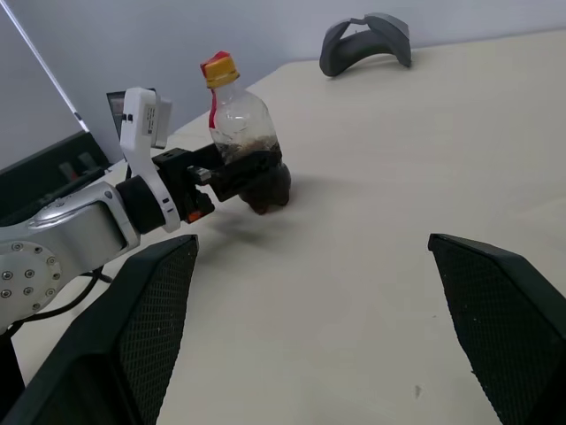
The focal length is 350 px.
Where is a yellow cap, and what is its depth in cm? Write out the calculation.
Position in the image: (218, 70)
Endpoints: (205, 76), (233, 63)
Apparent size = sqrt((233 - 205)^2 + (76 - 63)^2) = 31 px
Real size: about 2.7 cm
Depth = focal length * real size / apparent size = 350 * 2.7 / 31 = 30.5 cm
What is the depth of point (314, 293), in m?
0.264
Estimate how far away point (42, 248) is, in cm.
24.5
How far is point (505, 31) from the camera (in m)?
0.516
